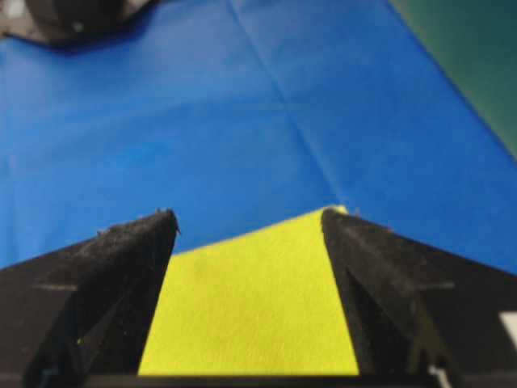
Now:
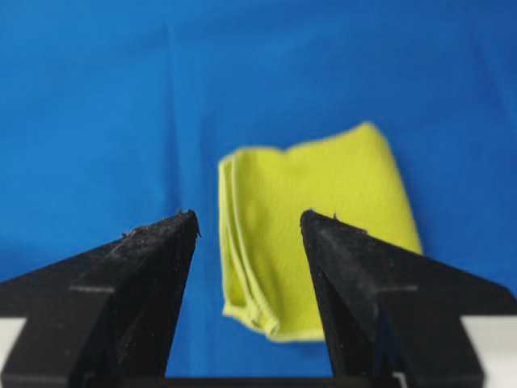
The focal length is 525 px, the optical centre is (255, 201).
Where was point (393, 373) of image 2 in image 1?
on the gripper
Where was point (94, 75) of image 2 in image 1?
out of view
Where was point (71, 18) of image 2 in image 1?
out of view
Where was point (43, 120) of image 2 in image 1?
out of view
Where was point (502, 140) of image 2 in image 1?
hidden
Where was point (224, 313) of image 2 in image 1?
out of view
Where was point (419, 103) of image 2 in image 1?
[255, 198]
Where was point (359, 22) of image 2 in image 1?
[195, 131]
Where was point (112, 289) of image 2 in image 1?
on the gripper
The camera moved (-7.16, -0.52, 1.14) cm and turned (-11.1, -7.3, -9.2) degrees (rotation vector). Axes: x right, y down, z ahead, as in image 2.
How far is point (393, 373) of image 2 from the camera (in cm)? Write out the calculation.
Match in image 1: it moves with the camera, so can't triangulate
Estimated depth ~ 7.9 cm
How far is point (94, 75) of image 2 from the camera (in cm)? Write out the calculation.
Match in image 1: out of view, so can't triangulate
Estimated depth ~ 49.6 cm
